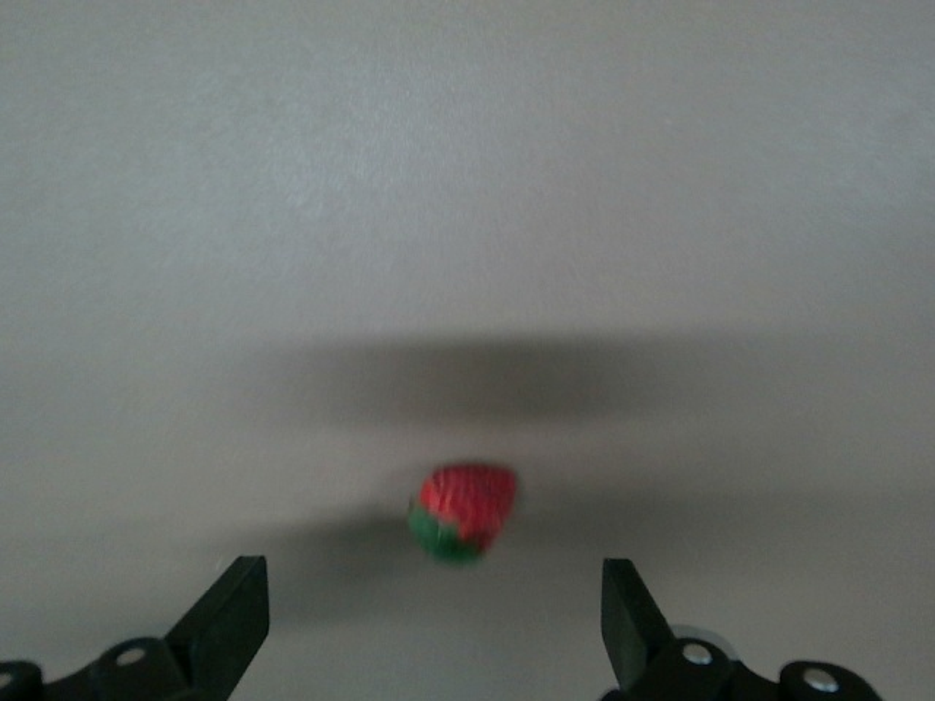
> Say the depth of the strawberry at (459, 511). Tell me briefly.
About 7.3 in.
> From this photo, how wide is the strawberry at (459, 511)? Tell me briefly.
About 1.2 in across.
